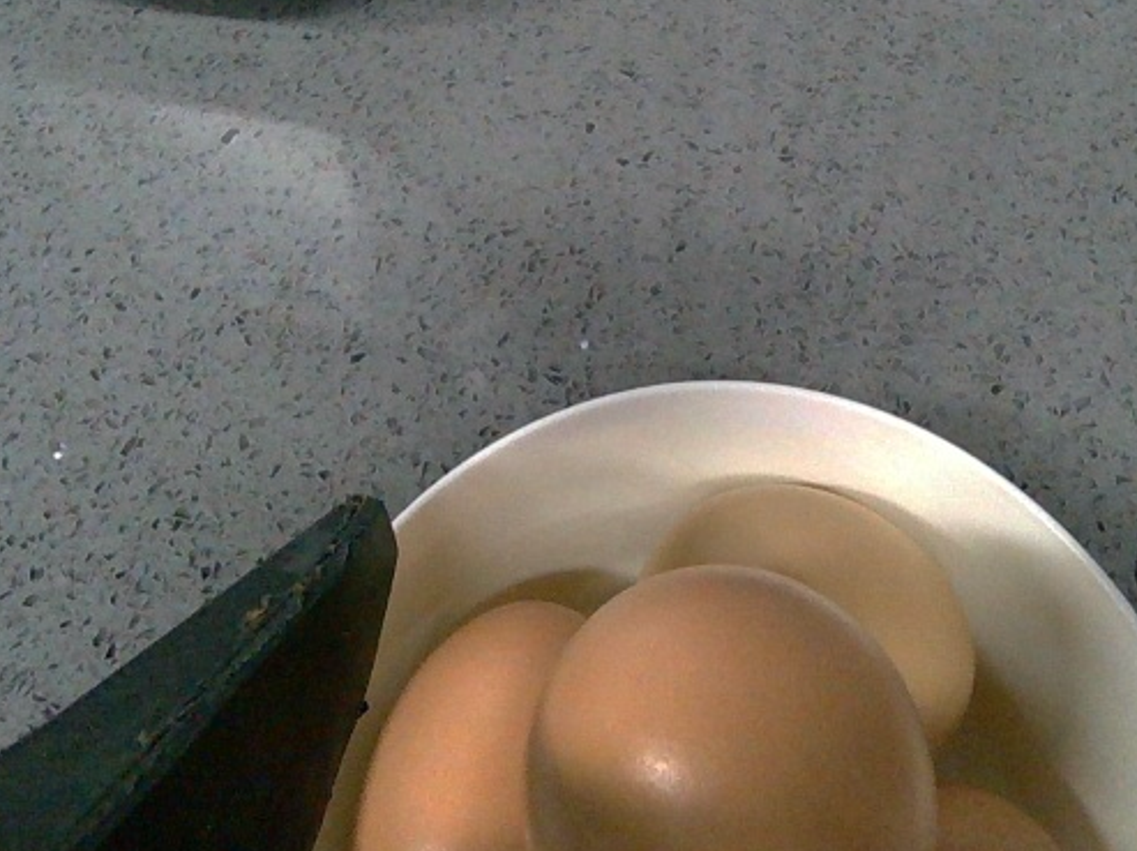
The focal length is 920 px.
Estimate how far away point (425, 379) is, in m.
0.20
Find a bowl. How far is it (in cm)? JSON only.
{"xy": [1075, 729], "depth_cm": 12.3}
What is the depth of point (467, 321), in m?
0.20
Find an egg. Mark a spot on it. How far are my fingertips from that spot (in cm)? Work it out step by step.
Where the fingertips would meet: at (748, 526), depth ≈ 10.0 cm
Egg: at (723, 723), depth ≈ 8.0 cm
Forward = object depth - fingertip depth = 8.0 - 10.0 = -2.0 cm
Right of the fingertips ≈ -0.4 cm
Down from the fingertips ≈ 1.3 cm
Straight-line distance = sqrt(forward^2 + right^2 + down^2) = sqrt((-2.0)^2 + (-0.4)^2 + 1.3^2) = 2.4 cm
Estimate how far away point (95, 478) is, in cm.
18.3
